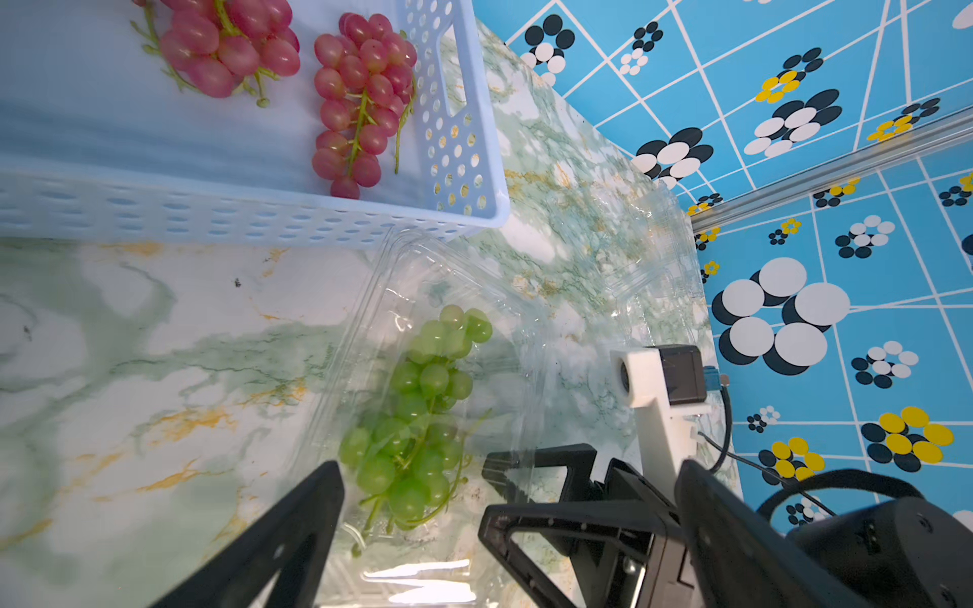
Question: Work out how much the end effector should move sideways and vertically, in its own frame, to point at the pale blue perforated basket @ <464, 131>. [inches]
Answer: Left: 1.1 in, up: 2.7 in.

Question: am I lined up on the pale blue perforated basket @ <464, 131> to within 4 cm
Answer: No.

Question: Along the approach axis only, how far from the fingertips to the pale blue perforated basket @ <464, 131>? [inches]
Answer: 8.1 in.

